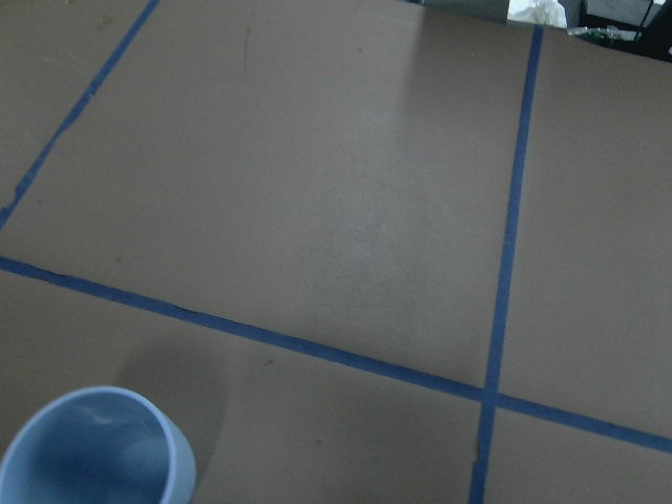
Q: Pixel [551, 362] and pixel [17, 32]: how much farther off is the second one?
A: 11.7cm
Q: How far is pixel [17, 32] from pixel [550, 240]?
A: 54.2cm
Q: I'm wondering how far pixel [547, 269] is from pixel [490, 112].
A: 16.5cm
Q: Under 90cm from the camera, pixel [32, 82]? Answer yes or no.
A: yes
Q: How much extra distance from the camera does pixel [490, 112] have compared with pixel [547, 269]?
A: 7.1cm
